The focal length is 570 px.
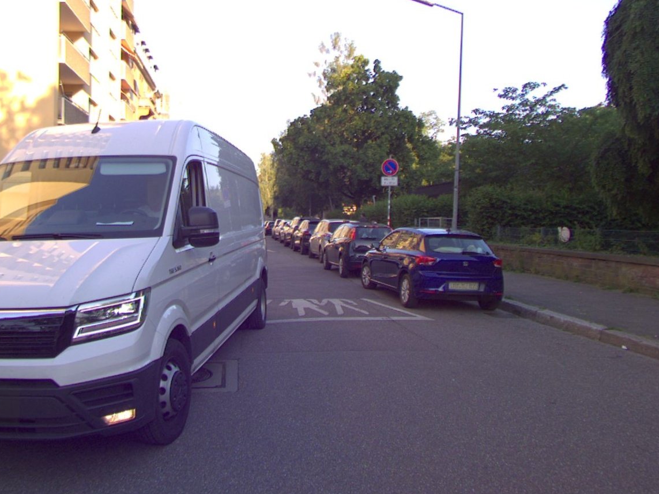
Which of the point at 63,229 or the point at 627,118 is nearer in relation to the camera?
the point at 63,229

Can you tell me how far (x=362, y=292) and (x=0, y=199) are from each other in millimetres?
8428

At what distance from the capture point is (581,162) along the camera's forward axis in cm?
2108

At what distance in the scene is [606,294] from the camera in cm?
1162

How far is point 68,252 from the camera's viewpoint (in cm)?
354

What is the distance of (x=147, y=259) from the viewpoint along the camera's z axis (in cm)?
367

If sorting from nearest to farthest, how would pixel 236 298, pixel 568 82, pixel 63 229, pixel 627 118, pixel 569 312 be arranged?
pixel 63 229, pixel 236 298, pixel 569 312, pixel 627 118, pixel 568 82

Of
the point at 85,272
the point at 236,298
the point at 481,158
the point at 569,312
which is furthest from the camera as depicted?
the point at 481,158

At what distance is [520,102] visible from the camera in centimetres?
2013

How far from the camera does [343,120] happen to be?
41.9 meters

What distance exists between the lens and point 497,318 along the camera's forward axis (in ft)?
32.2

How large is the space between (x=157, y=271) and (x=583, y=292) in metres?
10.2

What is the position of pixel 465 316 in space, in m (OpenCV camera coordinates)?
(2.16, 1.08, 9.92)

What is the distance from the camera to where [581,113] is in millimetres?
21729

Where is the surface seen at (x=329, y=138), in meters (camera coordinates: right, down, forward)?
(-0.10, -7.56, 41.74)

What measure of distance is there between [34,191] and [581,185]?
2028cm

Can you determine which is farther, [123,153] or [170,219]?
[123,153]

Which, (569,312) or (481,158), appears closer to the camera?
(569,312)

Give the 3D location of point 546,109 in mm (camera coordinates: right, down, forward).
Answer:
(6950, -4362, 19971)

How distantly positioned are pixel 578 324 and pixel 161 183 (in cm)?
708

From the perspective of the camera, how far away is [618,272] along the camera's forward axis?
42.5 ft

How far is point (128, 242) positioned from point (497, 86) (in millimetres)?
17820

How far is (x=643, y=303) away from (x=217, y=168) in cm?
797
